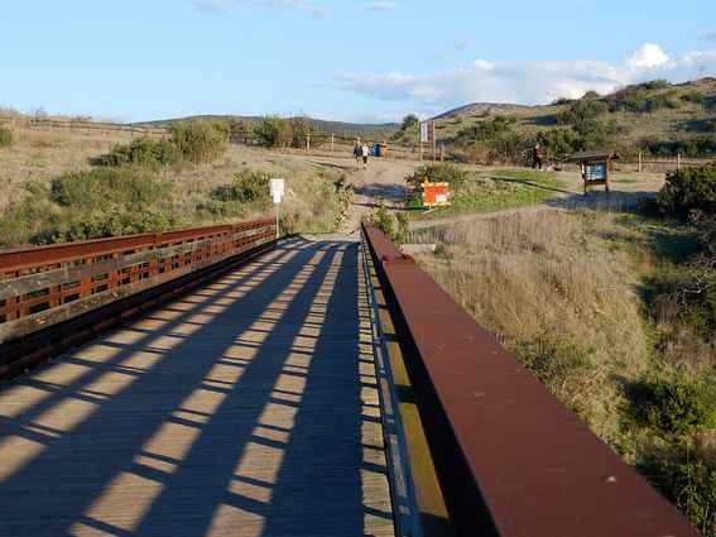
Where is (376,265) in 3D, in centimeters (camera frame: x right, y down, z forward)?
(21, -3, 890)

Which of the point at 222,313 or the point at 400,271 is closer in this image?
the point at 400,271

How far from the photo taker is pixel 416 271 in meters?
6.30

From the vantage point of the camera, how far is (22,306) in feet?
28.3

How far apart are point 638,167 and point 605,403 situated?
4123 cm

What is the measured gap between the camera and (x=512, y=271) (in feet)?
73.0

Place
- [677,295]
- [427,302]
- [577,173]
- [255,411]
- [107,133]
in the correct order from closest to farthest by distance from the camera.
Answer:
[427,302]
[255,411]
[677,295]
[577,173]
[107,133]

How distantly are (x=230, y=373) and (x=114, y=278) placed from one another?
4.11m

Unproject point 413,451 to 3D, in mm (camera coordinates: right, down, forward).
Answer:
(219, 719, 3196)

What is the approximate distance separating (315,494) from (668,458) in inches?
405

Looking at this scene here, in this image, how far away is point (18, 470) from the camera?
5.32 m

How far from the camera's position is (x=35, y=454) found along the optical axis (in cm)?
566

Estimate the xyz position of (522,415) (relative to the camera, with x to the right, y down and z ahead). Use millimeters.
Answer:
(435, 388, 2146)

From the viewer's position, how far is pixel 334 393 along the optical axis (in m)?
7.30

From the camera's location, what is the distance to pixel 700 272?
2170cm

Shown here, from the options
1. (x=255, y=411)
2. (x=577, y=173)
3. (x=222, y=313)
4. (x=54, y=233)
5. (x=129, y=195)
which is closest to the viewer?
(x=255, y=411)

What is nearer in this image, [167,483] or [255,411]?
[167,483]

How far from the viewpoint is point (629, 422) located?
48.9ft

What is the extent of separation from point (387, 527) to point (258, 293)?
11.3 m

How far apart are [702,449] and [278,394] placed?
9.31 metres

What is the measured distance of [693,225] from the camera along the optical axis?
95.4 ft

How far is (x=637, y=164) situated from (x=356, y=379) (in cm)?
5111

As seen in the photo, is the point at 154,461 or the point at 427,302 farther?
the point at 154,461
